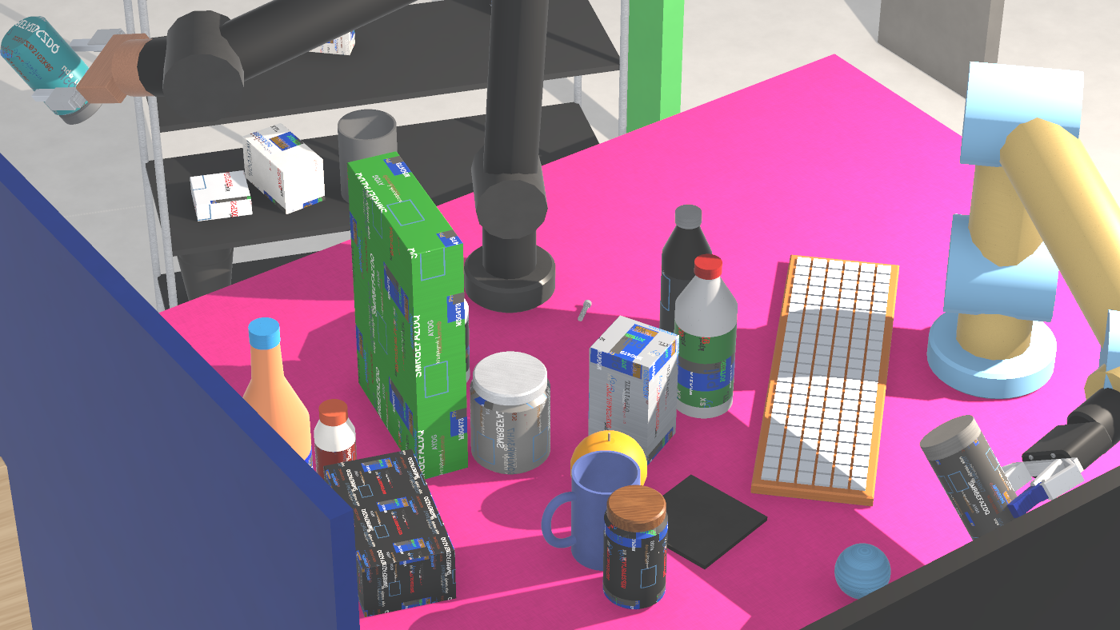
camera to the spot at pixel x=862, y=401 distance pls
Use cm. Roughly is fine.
approximately 291 centimeters
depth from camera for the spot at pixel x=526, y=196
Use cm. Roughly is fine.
approximately 298 centimeters
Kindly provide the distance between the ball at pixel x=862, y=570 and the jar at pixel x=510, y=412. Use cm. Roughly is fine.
approximately 41 centimeters
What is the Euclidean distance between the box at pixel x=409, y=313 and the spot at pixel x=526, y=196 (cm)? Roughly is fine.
approximately 33 centimeters
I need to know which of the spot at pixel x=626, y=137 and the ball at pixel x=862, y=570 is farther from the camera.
the spot at pixel x=626, y=137
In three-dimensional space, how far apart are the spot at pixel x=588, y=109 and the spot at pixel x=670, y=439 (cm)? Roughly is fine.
approximately 193 centimeters
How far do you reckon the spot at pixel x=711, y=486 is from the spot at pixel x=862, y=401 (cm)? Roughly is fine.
approximately 22 centimeters
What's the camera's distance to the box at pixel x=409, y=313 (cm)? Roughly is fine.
approximately 271 centimeters
